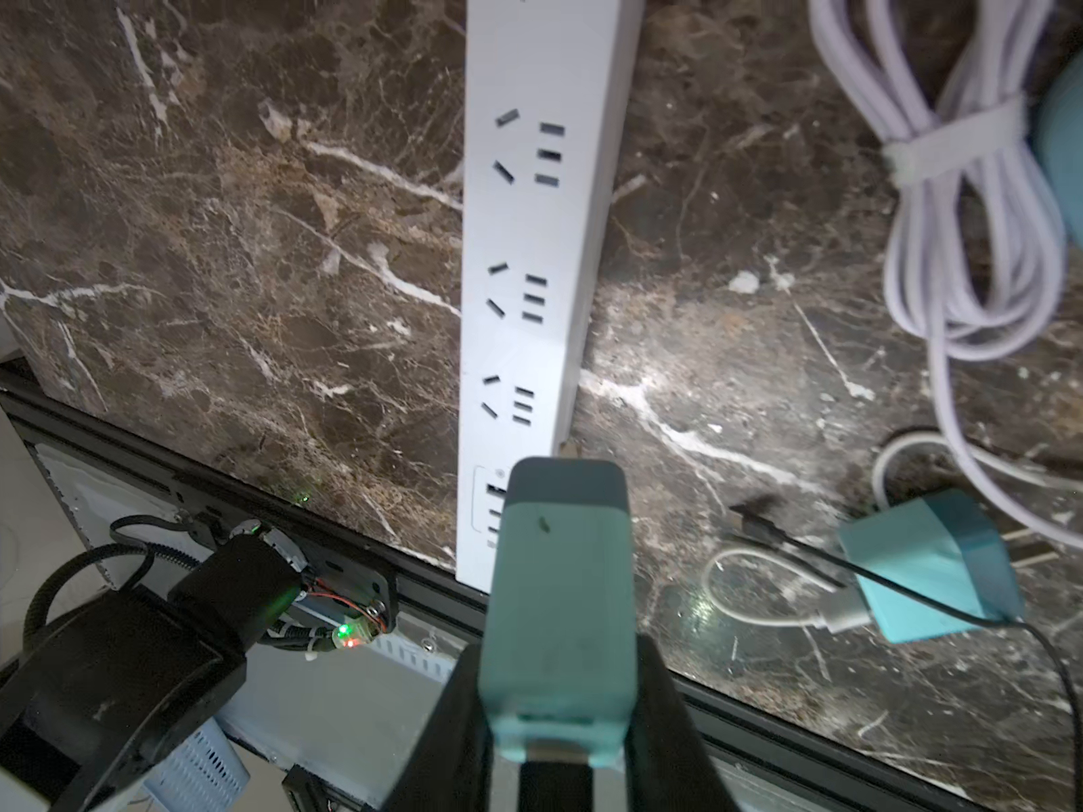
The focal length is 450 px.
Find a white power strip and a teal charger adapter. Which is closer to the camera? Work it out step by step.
White power strip: at (549, 52), depth ≈ 12.3 cm
Teal charger adapter: at (558, 664), depth ≈ 7.2 cm
Comparison: 7.2 < 12.3
Closer: teal charger adapter
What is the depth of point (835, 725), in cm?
25.0
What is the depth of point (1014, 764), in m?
0.222
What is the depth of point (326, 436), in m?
0.281
